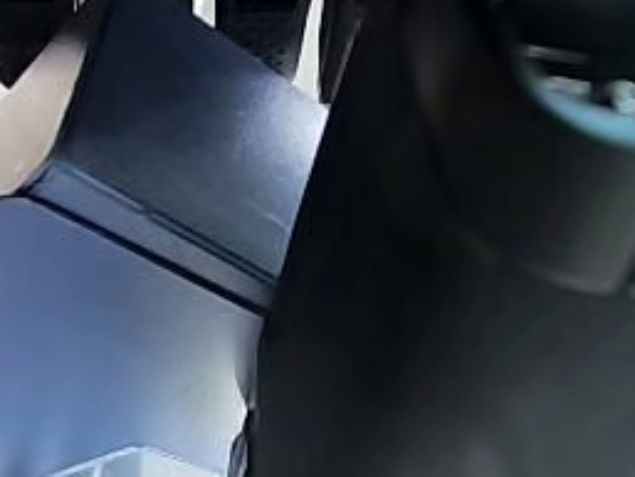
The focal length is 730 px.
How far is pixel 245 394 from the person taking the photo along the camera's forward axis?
9.7 centimetres

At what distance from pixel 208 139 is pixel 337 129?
0.031 meters

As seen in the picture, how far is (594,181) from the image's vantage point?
0.159 ft

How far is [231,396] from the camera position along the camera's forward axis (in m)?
0.098

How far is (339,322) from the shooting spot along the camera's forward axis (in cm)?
6.2

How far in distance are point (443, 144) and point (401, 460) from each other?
1.02 inches

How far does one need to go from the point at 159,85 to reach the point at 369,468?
0.166 ft

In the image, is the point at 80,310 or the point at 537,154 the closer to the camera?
the point at 537,154

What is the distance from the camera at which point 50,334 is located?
0.094 meters

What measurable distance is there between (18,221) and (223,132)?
2.8 cm

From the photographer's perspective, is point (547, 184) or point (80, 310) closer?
point (547, 184)

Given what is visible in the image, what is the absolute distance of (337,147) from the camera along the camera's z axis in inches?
2.41

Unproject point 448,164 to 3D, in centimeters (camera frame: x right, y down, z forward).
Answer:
(0.9, -0.5, 5.1)

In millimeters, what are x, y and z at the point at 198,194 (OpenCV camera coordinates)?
(-14, -5, 83)

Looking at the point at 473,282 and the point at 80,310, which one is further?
the point at 80,310

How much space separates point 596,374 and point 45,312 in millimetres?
63

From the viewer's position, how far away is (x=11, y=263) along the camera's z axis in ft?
0.270

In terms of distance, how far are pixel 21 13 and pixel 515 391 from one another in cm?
8.4

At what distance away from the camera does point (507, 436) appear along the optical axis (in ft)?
0.191

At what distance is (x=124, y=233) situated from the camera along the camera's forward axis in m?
0.077

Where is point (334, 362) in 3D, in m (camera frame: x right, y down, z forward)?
(0.001, 0.010, 0.063)
